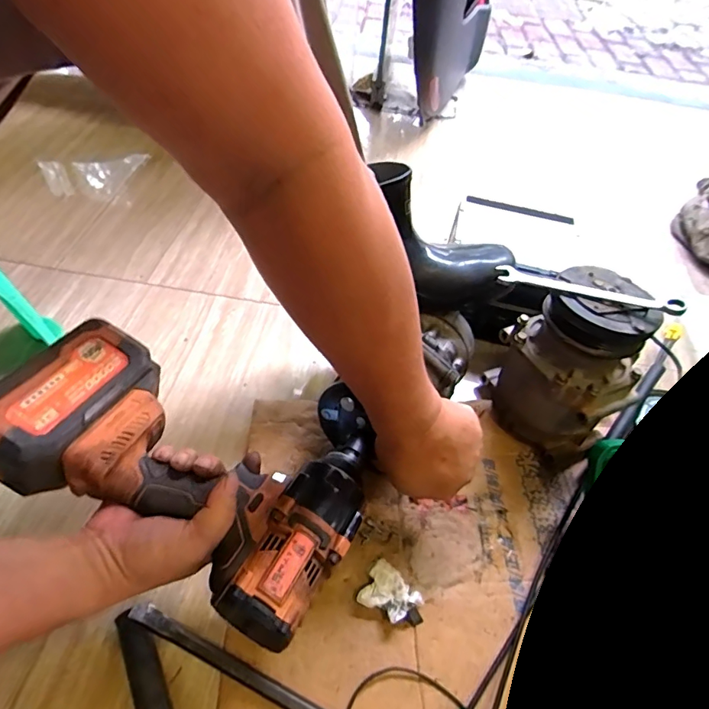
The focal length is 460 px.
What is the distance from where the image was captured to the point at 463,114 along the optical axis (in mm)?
1302

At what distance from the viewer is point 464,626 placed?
43.5 cm

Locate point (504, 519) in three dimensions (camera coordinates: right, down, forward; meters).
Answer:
(0.163, 0.180, 0.502)

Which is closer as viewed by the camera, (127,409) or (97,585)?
(97,585)

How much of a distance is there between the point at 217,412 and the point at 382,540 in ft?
0.797

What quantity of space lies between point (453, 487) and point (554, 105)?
4.198ft

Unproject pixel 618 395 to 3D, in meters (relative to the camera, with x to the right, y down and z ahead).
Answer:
(0.278, 0.043, 0.487)

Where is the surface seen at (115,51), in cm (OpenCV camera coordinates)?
(-8.5, -10.8, 16.4)

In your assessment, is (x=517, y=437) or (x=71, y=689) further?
(x=517, y=437)

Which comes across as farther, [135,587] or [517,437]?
[517,437]

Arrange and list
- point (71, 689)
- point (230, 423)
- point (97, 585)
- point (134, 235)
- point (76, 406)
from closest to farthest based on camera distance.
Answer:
1. point (97, 585)
2. point (76, 406)
3. point (71, 689)
4. point (230, 423)
5. point (134, 235)

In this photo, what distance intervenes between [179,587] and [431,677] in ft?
0.809

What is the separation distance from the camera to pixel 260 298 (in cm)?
69.1

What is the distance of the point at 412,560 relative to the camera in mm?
470

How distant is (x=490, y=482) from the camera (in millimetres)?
531

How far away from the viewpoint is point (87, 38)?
0.162 m

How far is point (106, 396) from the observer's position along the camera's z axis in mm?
352

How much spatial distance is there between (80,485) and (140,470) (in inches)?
1.60

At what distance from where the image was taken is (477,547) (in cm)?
48.2

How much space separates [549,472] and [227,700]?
0.401 metres

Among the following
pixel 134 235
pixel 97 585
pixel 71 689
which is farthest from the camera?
pixel 134 235

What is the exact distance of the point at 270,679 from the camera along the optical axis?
390mm

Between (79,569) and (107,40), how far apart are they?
0.299 m
